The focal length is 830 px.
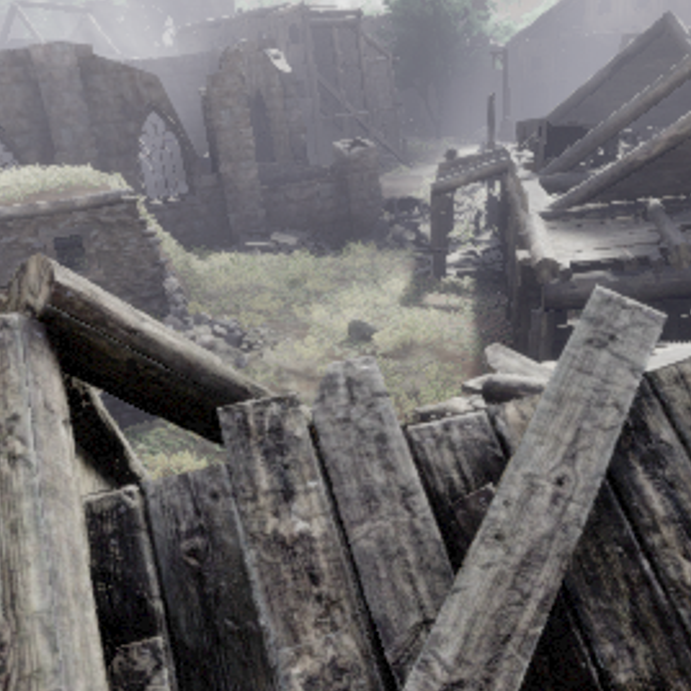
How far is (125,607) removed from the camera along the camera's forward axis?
10.3 ft

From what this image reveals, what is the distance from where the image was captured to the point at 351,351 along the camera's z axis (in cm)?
1983

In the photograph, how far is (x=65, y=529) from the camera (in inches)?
123

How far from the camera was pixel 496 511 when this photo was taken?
332 cm

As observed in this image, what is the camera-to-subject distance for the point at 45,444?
334 cm

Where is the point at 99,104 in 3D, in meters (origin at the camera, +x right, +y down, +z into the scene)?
(-8.05, -7.41, 29.14)

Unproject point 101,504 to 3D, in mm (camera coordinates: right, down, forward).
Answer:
(-1046, 690, 3450)

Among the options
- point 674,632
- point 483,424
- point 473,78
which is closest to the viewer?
point 674,632

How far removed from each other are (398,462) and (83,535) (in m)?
1.36

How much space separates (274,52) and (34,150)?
1434 cm

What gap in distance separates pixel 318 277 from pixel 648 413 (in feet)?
74.1

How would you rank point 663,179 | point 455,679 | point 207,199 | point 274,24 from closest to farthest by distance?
point 455,679 < point 663,179 < point 207,199 < point 274,24

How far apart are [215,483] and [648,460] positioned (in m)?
1.91

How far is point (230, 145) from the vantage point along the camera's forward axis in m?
30.8

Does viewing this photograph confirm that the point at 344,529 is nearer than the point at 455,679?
No

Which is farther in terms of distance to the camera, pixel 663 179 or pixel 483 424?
pixel 663 179

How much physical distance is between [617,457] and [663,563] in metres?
0.53

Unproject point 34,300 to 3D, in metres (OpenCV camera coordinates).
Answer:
(-1.42, -0.17, 3.87)

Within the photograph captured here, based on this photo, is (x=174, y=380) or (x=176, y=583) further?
(x=174, y=380)

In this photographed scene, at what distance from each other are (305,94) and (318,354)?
1443 inches

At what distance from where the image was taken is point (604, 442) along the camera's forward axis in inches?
141

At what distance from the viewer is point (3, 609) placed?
2847 mm

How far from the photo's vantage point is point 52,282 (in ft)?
12.5
